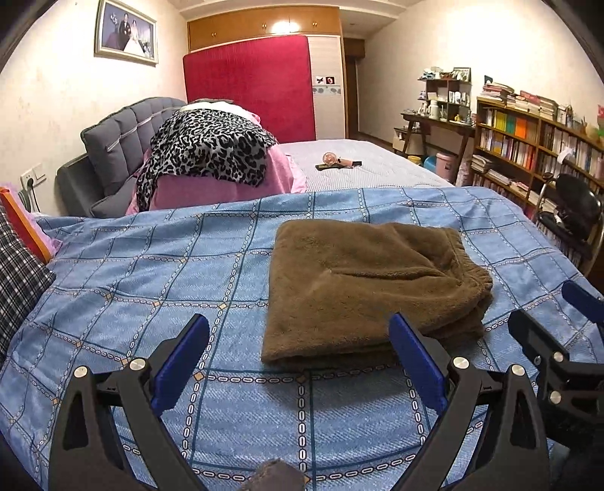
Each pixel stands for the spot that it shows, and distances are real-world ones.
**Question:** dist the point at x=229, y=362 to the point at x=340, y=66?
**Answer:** Looks like 4.17 m.

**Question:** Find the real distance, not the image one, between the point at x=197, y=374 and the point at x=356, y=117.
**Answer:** Roughly 6.42 m.

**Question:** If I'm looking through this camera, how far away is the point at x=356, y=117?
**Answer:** That's 5.27 m.

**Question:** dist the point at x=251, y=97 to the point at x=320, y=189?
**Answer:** Looks like 2.54 m.

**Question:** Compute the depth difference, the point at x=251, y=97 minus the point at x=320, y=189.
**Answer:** 1.54 m more distance.

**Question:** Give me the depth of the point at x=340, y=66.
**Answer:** Around 2.90 m.

